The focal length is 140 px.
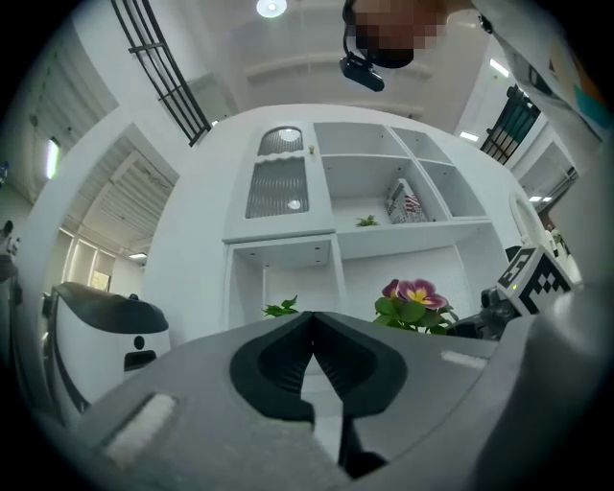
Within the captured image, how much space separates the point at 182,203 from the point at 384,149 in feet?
4.879

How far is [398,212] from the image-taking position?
0.561 meters

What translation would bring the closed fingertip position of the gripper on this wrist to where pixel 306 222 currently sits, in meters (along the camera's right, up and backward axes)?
(-0.017, 0.100, -0.240)

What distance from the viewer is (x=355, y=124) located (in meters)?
0.608

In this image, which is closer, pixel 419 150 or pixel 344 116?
pixel 419 150

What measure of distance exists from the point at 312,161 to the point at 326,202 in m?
0.184

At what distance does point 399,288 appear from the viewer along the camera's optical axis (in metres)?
0.153

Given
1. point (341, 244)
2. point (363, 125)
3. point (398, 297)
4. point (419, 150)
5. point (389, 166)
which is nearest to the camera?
point (398, 297)

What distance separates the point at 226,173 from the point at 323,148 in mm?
772

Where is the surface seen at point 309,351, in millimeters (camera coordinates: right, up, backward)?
(-1, -81, -92)

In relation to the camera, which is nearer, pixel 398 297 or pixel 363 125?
pixel 398 297

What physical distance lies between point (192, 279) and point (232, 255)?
56.5 cm

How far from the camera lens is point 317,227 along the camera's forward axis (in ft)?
1.125

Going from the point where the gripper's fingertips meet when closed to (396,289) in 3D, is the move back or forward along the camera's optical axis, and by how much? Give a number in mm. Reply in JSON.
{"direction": "forward", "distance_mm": 47}

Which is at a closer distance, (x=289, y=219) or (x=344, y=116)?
(x=289, y=219)

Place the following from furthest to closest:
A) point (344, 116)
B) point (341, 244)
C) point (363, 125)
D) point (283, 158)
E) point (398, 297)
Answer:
point (344, 116) → point (363, 125) → point (283, 158) → point (341, 244) → point (398, 297)

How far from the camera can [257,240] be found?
34.9 cm

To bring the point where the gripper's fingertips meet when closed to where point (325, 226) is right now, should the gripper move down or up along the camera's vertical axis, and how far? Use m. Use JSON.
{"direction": "up", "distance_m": 0.090}

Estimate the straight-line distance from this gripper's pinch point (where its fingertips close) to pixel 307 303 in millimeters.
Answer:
441

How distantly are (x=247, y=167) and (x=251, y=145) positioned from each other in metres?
0.160

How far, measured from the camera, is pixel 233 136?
1302 millimetres

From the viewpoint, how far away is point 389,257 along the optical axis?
57.5cm

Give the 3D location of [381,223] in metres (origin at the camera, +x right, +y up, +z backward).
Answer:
(0.330, 0.084, -0.631)

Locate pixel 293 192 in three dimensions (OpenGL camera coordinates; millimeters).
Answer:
(-49, 142, -398)

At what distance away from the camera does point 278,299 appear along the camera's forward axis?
528 mm

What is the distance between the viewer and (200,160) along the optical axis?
1202 millimetres

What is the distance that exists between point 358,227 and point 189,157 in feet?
6.841
